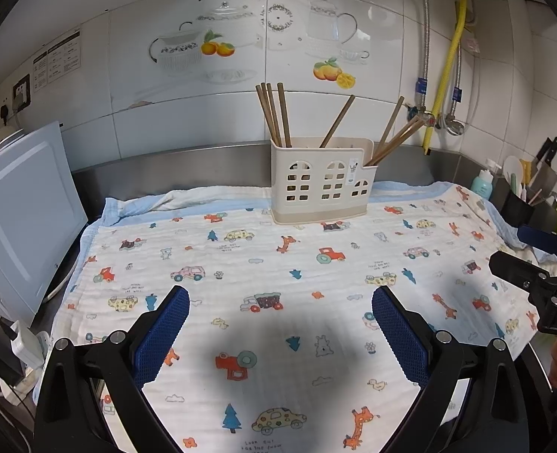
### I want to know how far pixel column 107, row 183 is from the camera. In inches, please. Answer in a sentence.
From the viewpoint of this photo, pixel column 107, row 183 is 16.0 inches away.

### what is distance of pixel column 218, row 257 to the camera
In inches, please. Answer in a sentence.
Seen from the camera, pixel column 218, row 257 lies at a depth of 13.4 inches.

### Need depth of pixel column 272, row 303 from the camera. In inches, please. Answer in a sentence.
From the lens, pixel column 272, row 303 is about 11.0 inches away.

